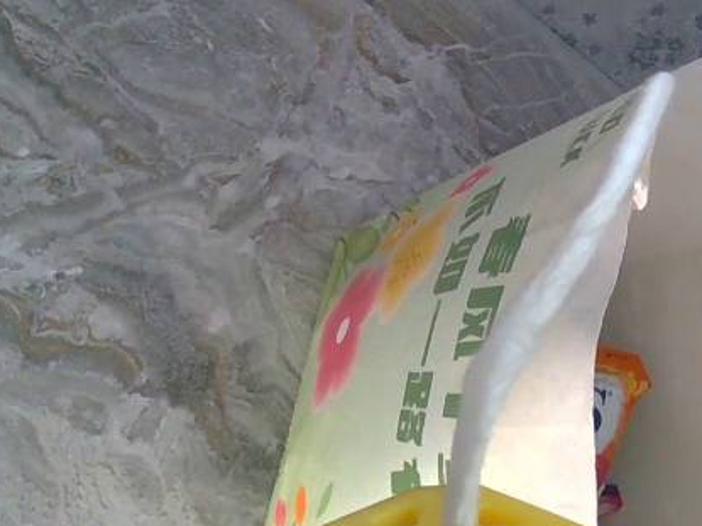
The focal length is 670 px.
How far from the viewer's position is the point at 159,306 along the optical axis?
0.352m

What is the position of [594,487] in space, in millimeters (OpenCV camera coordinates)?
(43, 40, 113)

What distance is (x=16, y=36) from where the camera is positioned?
0.355m

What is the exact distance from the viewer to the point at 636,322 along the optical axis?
0.306 meters

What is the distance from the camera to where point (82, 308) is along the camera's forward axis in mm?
338

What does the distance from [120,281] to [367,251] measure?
12.5cm

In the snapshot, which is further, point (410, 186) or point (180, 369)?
point (410, 186)

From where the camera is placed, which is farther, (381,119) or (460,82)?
(460,82)

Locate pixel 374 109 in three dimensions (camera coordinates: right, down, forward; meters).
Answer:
(0.016, -0.099, 0.433)

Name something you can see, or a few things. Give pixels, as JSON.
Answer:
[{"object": "white flower-print paper bag", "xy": [391, 356]}]

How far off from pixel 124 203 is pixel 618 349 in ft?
0.847

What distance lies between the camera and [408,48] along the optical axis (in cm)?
45.6

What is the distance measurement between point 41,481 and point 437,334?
219mm

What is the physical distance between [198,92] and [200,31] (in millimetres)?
39

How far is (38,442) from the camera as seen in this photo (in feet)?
1.041

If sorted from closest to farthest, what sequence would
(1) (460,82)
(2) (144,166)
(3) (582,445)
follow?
(3) (582,445) → (2) (144,166) → (1) (460,82)

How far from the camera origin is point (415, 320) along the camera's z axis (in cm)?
21.3

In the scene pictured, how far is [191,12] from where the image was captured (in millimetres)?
397
